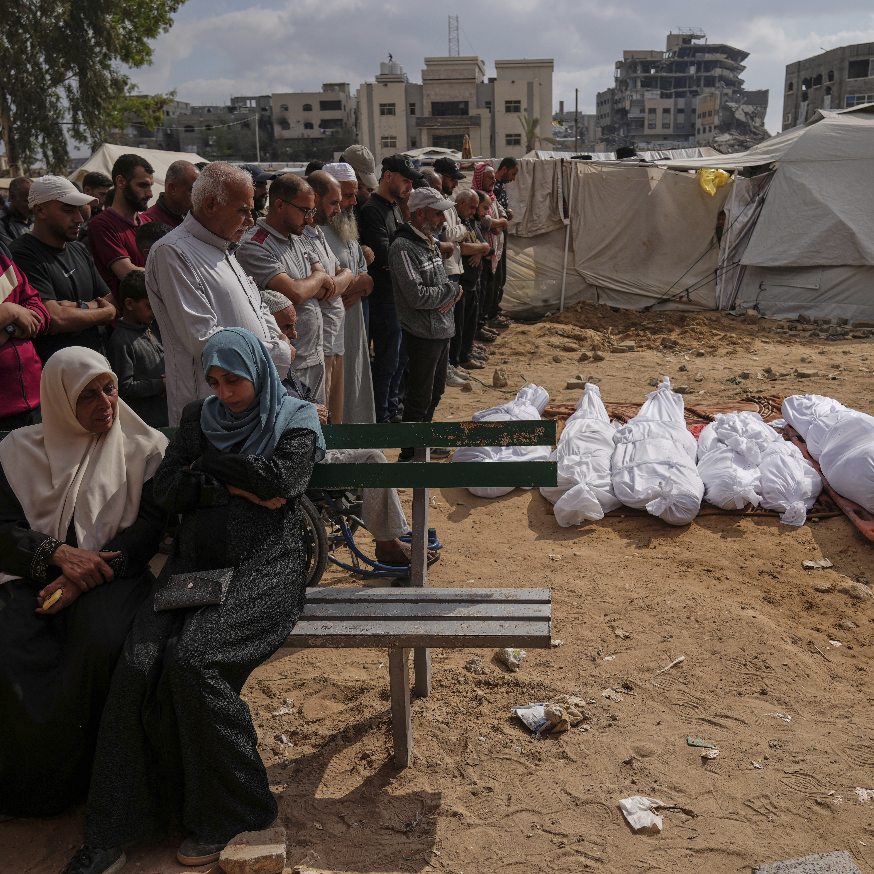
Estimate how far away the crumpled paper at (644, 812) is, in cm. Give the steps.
Endpoints: (618, 804), (664, 804)
True size ≈ 12.3 cm
Apparent size = 664 - 618 = 46 px
Focal length ≈ 870 px
Distance = focal length * true size / apparent size = 870 * 12.3 / 46 = 232.6 cm
